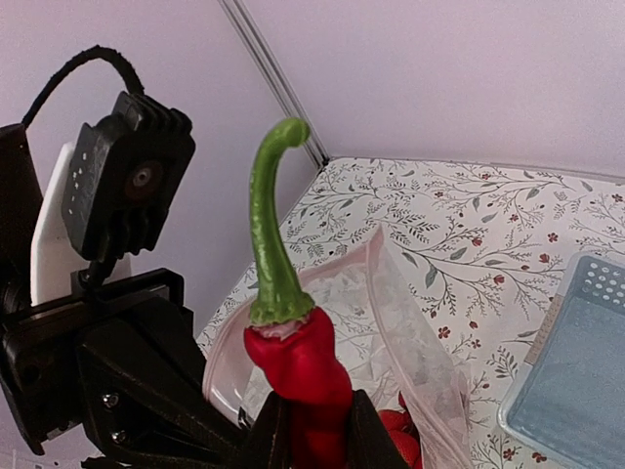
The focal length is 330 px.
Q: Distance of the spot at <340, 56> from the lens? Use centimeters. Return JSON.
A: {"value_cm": 56}
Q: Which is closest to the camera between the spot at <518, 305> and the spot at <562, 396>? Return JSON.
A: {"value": "spot at <562, 396>"}
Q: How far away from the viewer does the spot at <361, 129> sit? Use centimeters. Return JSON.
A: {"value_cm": 68}
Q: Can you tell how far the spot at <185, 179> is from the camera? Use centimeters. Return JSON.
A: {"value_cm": 57}
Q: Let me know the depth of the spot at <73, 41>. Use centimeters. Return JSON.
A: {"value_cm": 36}
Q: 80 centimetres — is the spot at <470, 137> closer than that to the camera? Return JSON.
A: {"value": true}
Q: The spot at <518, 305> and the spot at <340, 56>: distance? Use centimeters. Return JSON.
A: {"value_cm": 51}
